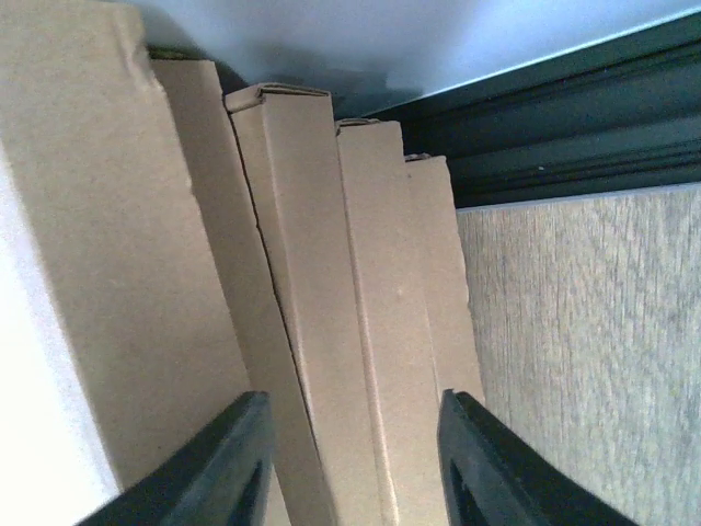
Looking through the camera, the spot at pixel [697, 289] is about 0.151 meters away.
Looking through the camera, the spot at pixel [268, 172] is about 0.129 meters away.
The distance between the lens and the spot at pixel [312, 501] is 0.144 meters.
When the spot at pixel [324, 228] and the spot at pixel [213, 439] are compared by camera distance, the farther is the spot at pixel [324, 228].
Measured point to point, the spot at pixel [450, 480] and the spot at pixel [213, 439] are 0.050 meters apart.
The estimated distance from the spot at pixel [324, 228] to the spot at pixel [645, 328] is 0.130 meters.
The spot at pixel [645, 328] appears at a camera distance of 0.164 meters.
